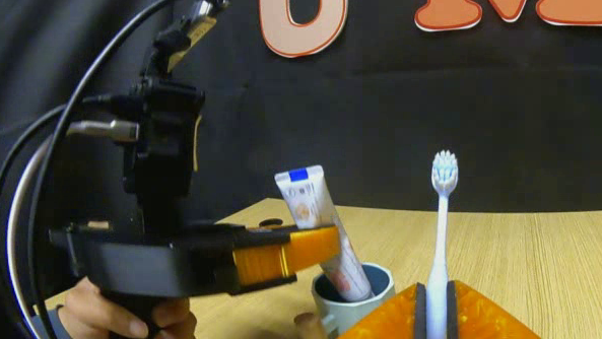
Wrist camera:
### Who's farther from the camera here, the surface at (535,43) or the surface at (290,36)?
surface at (290,36)

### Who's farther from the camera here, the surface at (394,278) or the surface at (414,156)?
surface at (414,156)

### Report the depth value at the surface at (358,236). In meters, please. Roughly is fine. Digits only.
0.57

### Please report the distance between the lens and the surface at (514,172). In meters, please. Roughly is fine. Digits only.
0.48

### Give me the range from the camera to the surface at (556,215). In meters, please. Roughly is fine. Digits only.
0.44

